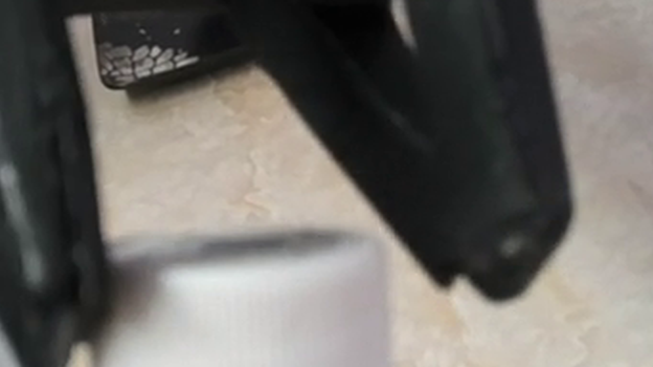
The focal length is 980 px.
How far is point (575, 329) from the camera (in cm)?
40.1
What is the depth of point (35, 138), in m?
0.069
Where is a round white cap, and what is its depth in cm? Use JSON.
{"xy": [246, 329], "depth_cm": 6.7}
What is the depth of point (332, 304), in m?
0.070
